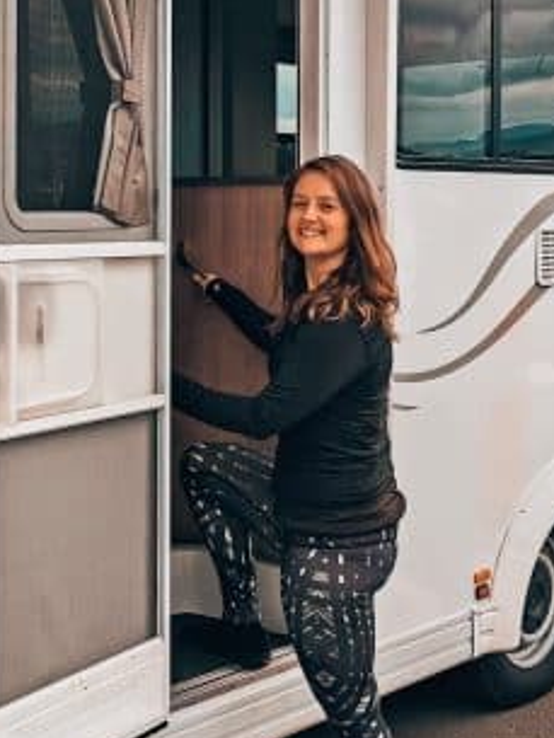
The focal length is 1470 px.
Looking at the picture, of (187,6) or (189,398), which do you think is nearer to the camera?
(189,398)

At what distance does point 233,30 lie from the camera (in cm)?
452

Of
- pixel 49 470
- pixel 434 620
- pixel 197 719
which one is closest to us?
pixel 49 470

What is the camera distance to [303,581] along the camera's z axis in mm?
3414

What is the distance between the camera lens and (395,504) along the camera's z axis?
3.48 m

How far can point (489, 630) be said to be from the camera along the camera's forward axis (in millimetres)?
4578

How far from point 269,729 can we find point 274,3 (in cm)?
209

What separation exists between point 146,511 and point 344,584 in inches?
18.7

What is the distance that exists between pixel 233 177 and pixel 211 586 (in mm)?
1255

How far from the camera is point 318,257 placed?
11.1 feet

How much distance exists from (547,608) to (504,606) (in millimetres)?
627

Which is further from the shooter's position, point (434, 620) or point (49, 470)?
point (434, 620)

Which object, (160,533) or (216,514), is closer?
(160,533)

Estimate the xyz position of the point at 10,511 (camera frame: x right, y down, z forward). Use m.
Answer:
(-0.54, 0.29, 2.97)

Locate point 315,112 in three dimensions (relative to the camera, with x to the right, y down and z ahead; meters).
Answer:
(0.10, -0.68, 3.87)

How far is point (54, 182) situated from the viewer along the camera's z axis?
3054 mm

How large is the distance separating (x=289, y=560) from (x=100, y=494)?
49 cm

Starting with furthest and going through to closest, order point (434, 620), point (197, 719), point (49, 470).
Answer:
point (434, 620) → point (197, 719) → point (49, 470)

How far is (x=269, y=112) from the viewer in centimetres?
449

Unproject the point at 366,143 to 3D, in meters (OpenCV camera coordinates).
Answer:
(0.24, -0.61, 3.98)

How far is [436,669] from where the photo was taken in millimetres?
4374

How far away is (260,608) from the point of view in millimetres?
4137

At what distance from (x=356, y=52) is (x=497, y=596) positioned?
1.71 metres
